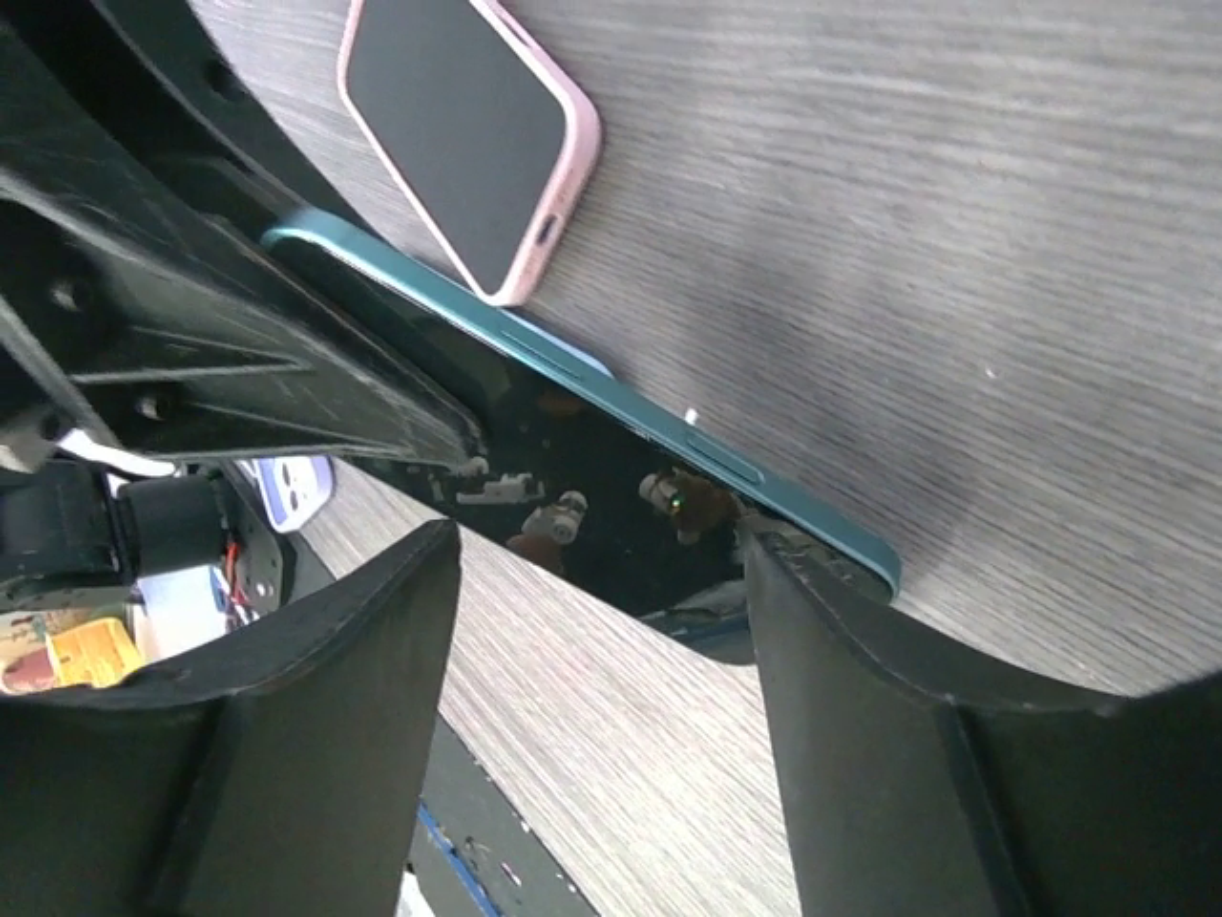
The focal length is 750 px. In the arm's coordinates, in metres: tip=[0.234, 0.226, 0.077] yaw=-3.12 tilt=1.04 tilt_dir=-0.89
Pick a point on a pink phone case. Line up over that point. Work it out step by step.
Pink phone case: pixel (583, 128)
Spot straight below the gripper: (644, 538)
Error right in the picture ≈ -0.064 m
Error up in the picture ≈ 0.105 m
Picture right, in the arm's axes = (cos(yaw), sin(yaw)) = (cos(-3.12), sin(-3.12)) = (-1.000, -0.022)
Picture up, in the arm's axes = (-sin(yaw), cos(yaw)) = (0.022, -1.000)
Move = error right × picture right + error up × picture up = -0.064 × (-1.000, -0.022) + 0.105 × (0.022, -1.000) = (0.066, -0.104) m
Goal = tip + move = (0.234, 0.226) + (0.066, -0.104) = (0.300, 0.122) m
Distance to move = √(0.066² + (-0.104)²) = 0.123 m
Already lined up (within 0.02 m)? 0.123 ≥ 0.02, so no
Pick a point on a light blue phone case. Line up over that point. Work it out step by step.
Light blue phone case: pixel (516, 339)
Spot straight below the gripper: (644, 538)
Error right in the picture ≈ -0.010 m
Error up in the picture ≈ 0.041 m
Picture right, in the arm's axes = (cos(yaw), sin(yaw)) = (cos(-3.12), sin(-3.12)) = (-1.000, -0.022)
Picture up, in the arm's axes = (-sin(yaw), cos(yaw)) = (0.022, -1.000)
Move = error right × picture right + error up × picture up = -0.010 × (-1.000, -0.022) + 0.041 × (0.022, -1.000) = (0.011, -0.041) m
Goal = tip + move = (0.234, 0.226) + (0.011, -0.041) = (0.245, 0.185) m
Distance to move = √(0.011² + (-0.041)²) = 0.042 m
Already lined up (within 0.02 m)? 0.042 ≥ 0.02, so no
